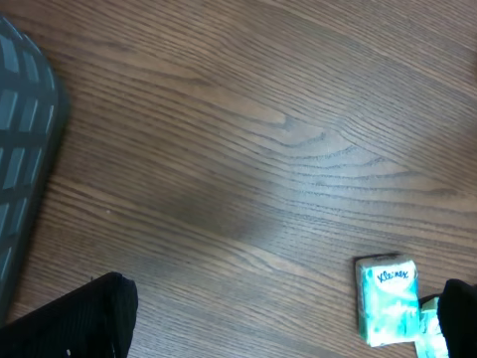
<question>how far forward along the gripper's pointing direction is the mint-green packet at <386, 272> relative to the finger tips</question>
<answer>15.0 centimeters</answer>
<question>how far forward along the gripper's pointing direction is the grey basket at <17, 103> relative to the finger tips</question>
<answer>11.4 centimeters</answer>
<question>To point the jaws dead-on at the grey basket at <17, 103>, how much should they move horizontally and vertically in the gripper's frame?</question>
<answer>15.4 centimeters left / 3.1 centimeters up</answer>
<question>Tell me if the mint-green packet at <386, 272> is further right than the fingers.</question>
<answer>yes</answer>
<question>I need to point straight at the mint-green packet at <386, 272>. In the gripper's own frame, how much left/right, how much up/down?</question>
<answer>9.0 centimeters right / 12.7 centimeters down</answer>
